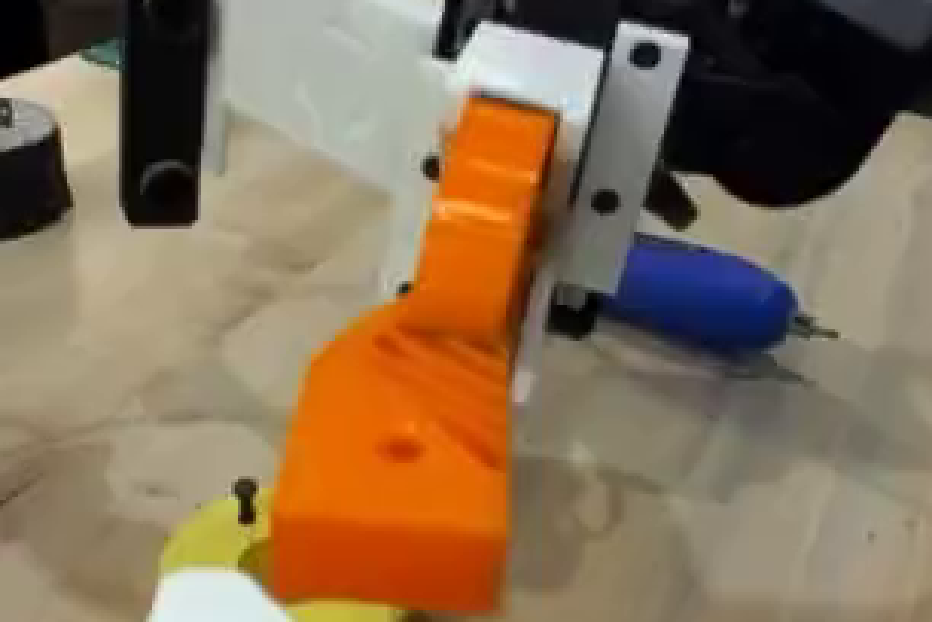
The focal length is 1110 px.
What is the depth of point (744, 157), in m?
0.36
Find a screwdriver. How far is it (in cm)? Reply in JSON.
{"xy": [702, 297], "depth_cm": 54.5}
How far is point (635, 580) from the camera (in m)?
0.42
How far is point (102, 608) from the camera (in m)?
0.39
